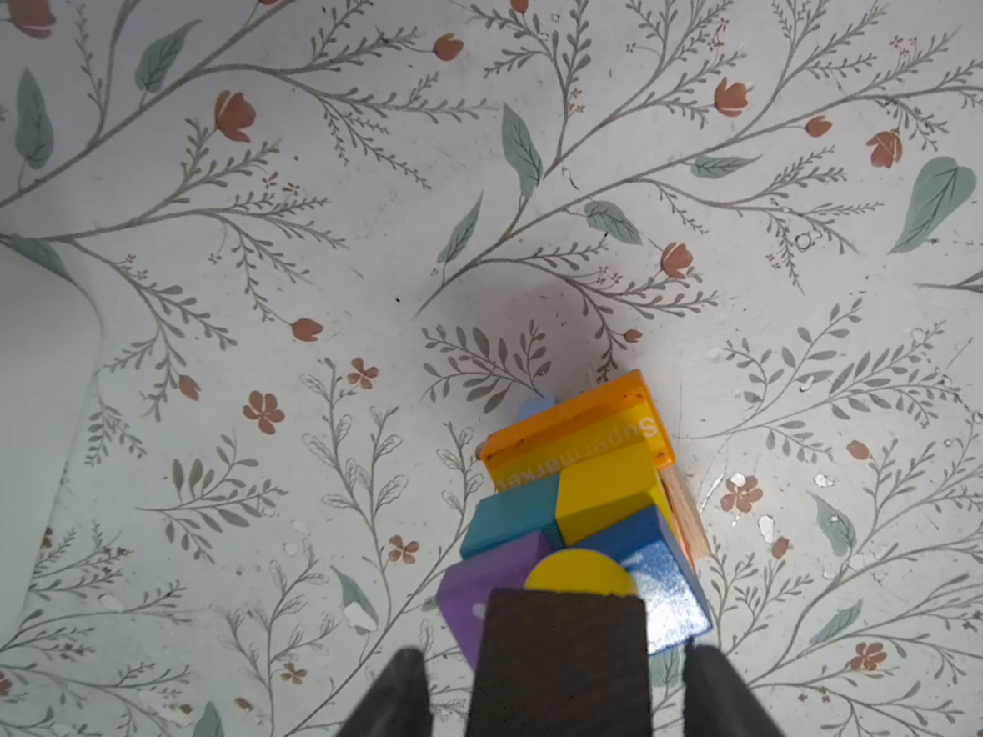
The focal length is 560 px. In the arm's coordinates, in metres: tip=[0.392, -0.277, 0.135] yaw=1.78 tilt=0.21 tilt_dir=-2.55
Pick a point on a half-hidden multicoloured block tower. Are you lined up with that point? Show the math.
Half-hidden multicoloured block tower: at (583, 463)
Where the gripper would land: (559, 684)
Error right in the picture ≈ 0.001 m
Error up in the picture ≈ -0.003 m
Picture right, in the arm's axes = (cos(yaw), sin(yaw)) = (cos(1.78), sin(1.78)) = (-0.208, 0.978)
Picture up, in the arm's axes = (-sin(yaw), cos(yaw)) = (-0.978, -0.208)
Move = error right · picture right + error up · picture up = 0.001 · (-0.208, 0.978) + (-0.003) · (-0.978, -0.208) = (0.003, 0.002) m
New position = tip + move = (0.392, -0.277) + (0.003, 0.002) = (0.395, -0.275) m
Length of the move = √(0.003² + 0.002²) = 0.004 m
Lined up (within 0.02 m)? 0.004 < 0.02, so yes
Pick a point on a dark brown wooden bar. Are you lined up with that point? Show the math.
Dark brown wooden bar: at (558, 696)
Where the gripper would land: (559, 684)
Error right in the picture ≈ 0.000 m
Error up in the picture ≈ 0.001 m
Picture right, in the arm's axes = (cos(yaw), sin(yaw)) = (cos(1.78), sin(1.78)) = (-0.208, 0.978)
Picture up, in the arm's axes = (-sin(yaw), cos(yaw)) = (-0.978, -0.208)
Move = error right · picture right + error up · picture up = 0.000 · (-0.208, 0.978) + 0.001 · (-0.978, -0.208) = (-0.001, 0.000) m
New position = tip + move = (0.392, -0.277) + (-0.001, 0.000) = (0.391, -0.277) m
Length of the move = √((-0.001)² + 0.000²) = 0.001 m
Lined up (within 0.02 m)? 0.001 < 0.02, so yes
